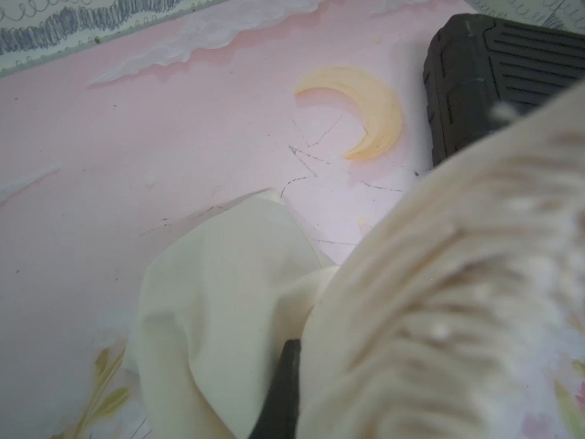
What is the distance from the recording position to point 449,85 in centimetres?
27.5

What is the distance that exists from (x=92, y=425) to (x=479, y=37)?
0.52 metres

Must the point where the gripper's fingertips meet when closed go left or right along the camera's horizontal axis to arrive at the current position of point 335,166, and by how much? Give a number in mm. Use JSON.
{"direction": "right", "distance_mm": 48}

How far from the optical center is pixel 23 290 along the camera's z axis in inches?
9.27

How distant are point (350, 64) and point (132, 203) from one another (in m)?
0.33

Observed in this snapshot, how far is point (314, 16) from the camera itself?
38.8cm

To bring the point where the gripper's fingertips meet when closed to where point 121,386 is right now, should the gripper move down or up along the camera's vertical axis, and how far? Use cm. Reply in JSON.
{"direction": "down", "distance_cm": 8.1}

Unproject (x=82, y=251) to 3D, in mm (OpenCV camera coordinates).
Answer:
(-203, 29, 249)

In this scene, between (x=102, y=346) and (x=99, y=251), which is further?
(x=99, y=251)

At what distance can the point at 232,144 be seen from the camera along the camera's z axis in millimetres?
298

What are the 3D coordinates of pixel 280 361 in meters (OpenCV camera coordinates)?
(-0.004, 0.043, 0.082)

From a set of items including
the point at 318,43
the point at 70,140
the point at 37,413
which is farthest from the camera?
the point at 318,43

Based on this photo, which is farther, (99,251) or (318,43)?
(318,43)

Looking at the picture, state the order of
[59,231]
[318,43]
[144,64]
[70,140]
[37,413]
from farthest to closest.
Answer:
[318,43], [144,64], [70,140], [59,231], [37,413]

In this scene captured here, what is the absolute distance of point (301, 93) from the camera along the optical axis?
0.33m

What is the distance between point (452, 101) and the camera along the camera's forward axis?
0.878 feet

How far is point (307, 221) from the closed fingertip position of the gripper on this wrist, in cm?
18.0

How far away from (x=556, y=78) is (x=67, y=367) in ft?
1.81

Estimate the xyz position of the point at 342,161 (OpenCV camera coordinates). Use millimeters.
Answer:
(62, -66, 298)

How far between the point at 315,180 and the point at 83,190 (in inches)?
9.79

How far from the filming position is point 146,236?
0.26 m

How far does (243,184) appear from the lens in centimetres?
28.1

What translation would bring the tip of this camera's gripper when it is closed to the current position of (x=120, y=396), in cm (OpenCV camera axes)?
(-14.5, 8.7, 11.5)

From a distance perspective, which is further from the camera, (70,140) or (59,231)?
(70,140)

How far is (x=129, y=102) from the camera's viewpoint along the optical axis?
1.021 ft

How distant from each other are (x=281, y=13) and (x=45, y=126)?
0.35 metres

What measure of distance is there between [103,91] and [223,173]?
18.9 cm
